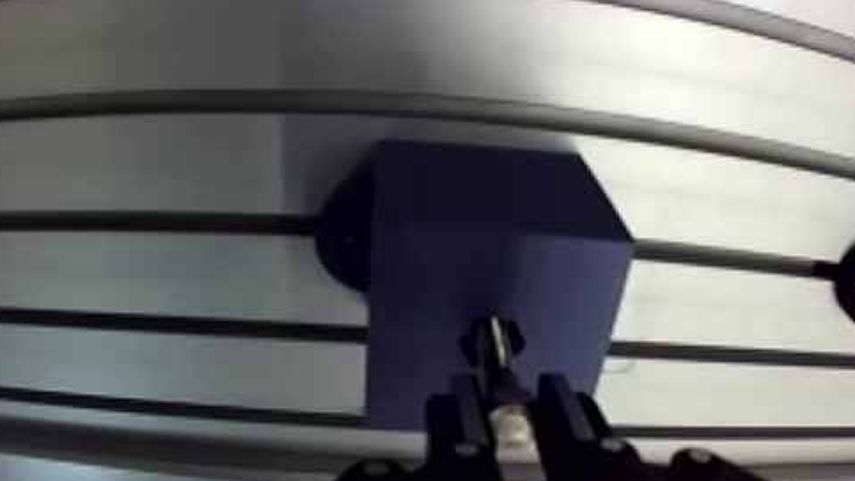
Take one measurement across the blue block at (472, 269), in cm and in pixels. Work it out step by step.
Physical size: about 7.7 cm
Opposite edges: (364, 293), (628, 236)
Size in pixels = sqrt((628 - 364)^2 + (293 - 236)^2) = 270 px
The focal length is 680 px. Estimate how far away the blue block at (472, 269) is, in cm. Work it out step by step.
Depth = focal length * physical size / size in pixels = 680 * 7.7 / 270 = 19.4 cm
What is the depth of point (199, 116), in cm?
23.2
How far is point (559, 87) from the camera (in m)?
0.223
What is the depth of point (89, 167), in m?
0.244
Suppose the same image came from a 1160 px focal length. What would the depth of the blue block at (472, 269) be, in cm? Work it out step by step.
Depth = focal length * physical size / size in pixels = 1160 * 7.7 / 270 = 33.1 cm
